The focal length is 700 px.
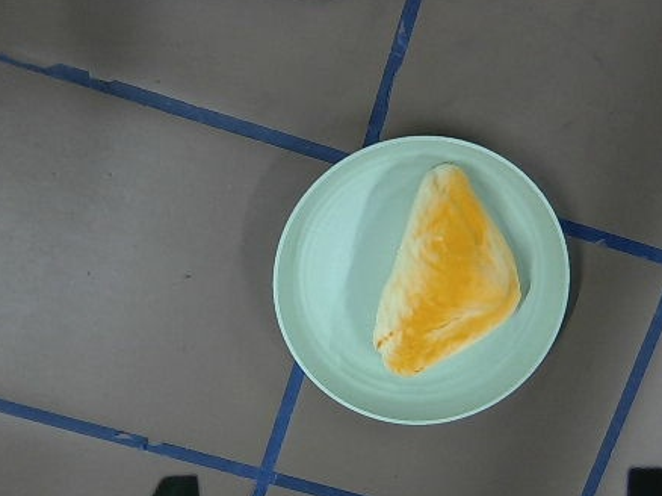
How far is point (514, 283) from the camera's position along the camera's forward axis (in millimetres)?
464

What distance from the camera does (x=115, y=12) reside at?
458mm

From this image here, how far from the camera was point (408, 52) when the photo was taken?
463mm

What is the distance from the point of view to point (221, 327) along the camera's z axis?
499 mm

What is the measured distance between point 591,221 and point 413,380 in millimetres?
168

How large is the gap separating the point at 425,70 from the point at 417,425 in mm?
253

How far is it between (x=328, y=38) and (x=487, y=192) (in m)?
0.147

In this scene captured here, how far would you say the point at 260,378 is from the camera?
1.662ft

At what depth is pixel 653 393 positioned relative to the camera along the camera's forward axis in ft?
1.675

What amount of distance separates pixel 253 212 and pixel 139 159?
0.083 meters

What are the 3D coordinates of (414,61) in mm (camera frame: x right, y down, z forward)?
(56, -124, 464)

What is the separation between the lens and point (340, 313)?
490 millimetres

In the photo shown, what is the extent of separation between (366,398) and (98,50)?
0.969ft

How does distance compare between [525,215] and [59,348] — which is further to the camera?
[59,348]

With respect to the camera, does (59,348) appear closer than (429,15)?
No

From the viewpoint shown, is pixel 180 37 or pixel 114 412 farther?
pixel 114 412

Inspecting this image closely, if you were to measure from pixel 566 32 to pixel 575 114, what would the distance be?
54mm

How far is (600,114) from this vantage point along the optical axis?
471 mm

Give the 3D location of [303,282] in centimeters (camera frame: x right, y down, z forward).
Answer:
(-1.9, 2.3, 48.3)

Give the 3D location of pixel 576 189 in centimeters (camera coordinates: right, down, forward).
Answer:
(17.0, -4.0, 48.1)

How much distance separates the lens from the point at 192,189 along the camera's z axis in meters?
0.480
